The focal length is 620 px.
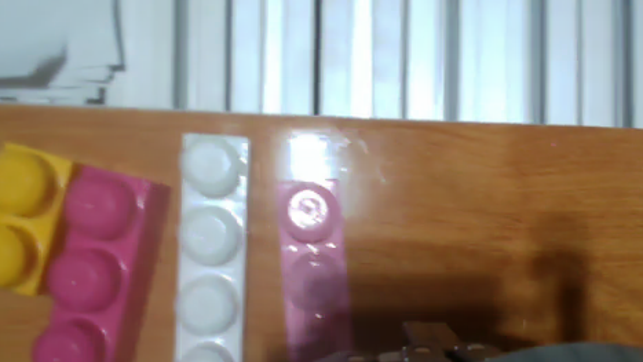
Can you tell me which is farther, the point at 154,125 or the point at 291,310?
the point at 154,125

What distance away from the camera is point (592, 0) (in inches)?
12.82

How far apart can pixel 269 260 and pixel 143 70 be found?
11.7cm

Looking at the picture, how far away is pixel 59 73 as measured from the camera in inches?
12.35

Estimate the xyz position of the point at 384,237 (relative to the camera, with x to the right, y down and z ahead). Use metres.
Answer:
(0.032, 0.029, 0.313)

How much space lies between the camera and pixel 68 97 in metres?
0.32

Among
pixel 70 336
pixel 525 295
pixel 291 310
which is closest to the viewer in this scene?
pixel 70 336

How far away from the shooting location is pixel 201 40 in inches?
12.77

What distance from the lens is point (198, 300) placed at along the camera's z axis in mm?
273

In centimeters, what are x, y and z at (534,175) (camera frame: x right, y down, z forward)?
(10.8, -0.3, 31.6)

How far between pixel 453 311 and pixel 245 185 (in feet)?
0.40

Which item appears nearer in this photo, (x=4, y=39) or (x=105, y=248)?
(x=105, y=248)

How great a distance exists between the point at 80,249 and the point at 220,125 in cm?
9.5

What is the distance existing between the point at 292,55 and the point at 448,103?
0.276 feet

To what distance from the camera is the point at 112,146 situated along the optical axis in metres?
0.32

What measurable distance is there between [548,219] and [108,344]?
0.22 meters

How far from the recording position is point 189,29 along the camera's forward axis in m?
0.33

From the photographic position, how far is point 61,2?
0.32 m

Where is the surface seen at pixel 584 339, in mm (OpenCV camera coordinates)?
(132, 79, 310)

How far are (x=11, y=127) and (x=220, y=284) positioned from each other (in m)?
0.14

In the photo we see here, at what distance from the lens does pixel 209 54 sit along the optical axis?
0.32m

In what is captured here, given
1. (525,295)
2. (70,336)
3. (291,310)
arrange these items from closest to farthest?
1. (70,336)
2. (291,310)
3. (525,295)
